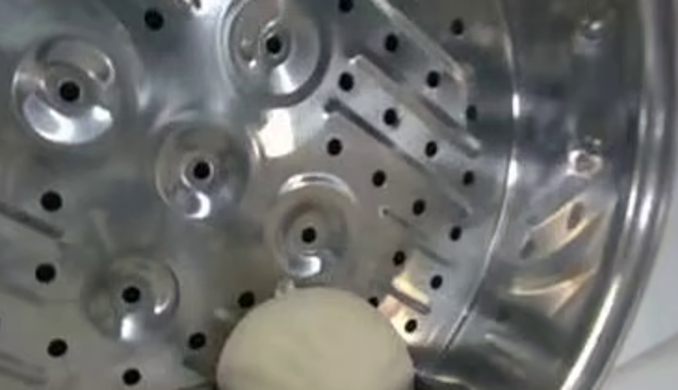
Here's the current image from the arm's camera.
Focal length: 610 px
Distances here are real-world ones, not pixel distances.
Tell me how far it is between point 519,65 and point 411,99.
4.7 cm
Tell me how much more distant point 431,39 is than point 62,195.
5.7 cm
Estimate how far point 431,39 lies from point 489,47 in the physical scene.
2.6 cm
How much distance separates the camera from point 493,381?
26.0 cm
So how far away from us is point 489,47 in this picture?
26.0 cm
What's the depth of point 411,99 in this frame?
25.2 cm
